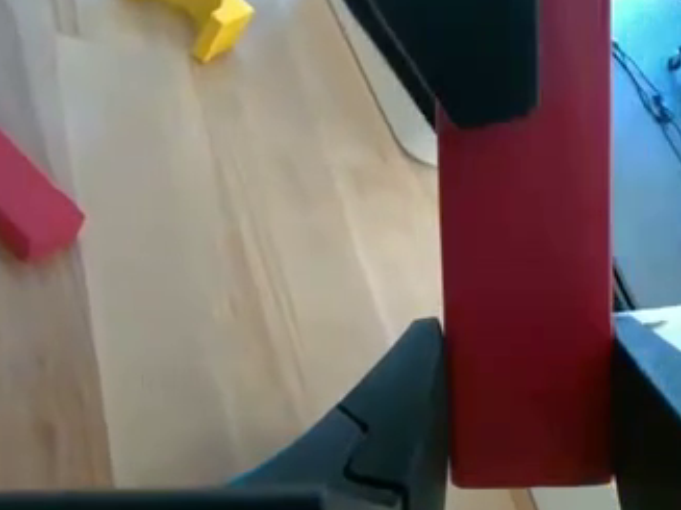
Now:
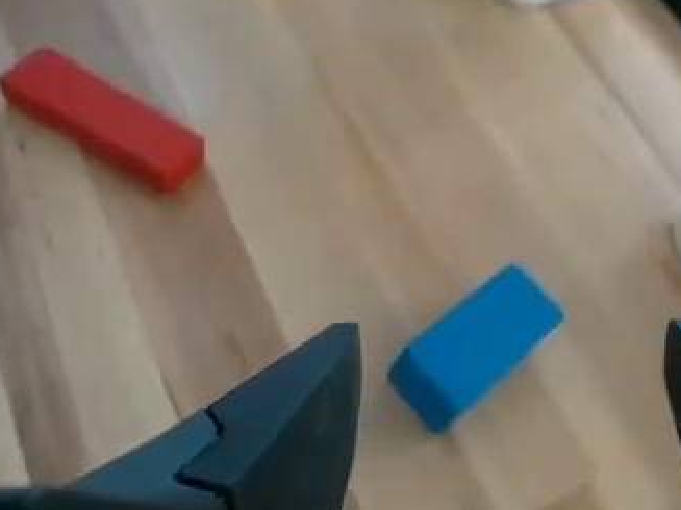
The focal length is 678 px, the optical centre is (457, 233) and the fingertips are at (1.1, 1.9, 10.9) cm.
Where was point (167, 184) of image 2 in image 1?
[30, 253]
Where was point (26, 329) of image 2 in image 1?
out of view
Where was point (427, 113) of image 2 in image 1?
[315, 241]
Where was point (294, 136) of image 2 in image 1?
[177, 233]
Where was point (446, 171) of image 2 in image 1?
[319, 302]
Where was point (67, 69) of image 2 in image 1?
out of view
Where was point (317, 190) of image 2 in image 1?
[185, 293]
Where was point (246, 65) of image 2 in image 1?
[149, 151]
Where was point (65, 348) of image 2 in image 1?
out of view
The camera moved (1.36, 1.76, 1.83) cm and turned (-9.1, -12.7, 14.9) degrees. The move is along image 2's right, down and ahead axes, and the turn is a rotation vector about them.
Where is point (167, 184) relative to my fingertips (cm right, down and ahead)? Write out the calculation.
Match in image 1: (30, 253)
Lens distortion: small
Corrected for the turn = (30, 253) rotated by (9.1, 12.7, -14.9) degrees = (220, 229)
Shift in x = 220 − 167 = 53 px
Pixels from centre = 220 − 457 = -237 px
Depth = (focal length × move right − pixels from centre × move ahead) ÷ shift = (678 × 1.36 − (-237) × 1.83) ÷ 53 = (922.08 − (-433.71)) ÷ 53 = 1355.79 ÷ 53 = 25.6 cm
Right of the camera = (x − centre x) × depth ÷ focal length = (167 − 457) × 25.6 ÷ 678 = -10.9 cm
Down from the camera = (y − centre y) × depth ÷ focal length = (184 − 233) × 25.6 ÷ 678 = -1.9 cm
From the fingertips = (right, down, depth) − fingertips = (-10.9, -1.9, 25.6) − (1.1, 1.9, 10.9) = (-12.0, -3.8, 14.7) cm
Is that point where the fingertips would close? no
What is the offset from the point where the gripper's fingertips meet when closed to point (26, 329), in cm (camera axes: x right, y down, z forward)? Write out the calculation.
Match in image 1: out of view, so can't triangulate
Depth by eye ≈ 22.3 cm
Right of the camera ≈ -14.4 cm
Down from the camera ≈ 3.2 cm
From the fingertips = (right, down, depth) − fingertips = (-14.4, 3.2, 22.3) − (1.1, 1.9, 10.9) = (-15.5, 1.3, 11.4) cm
Is that point where the fingertips would close? no
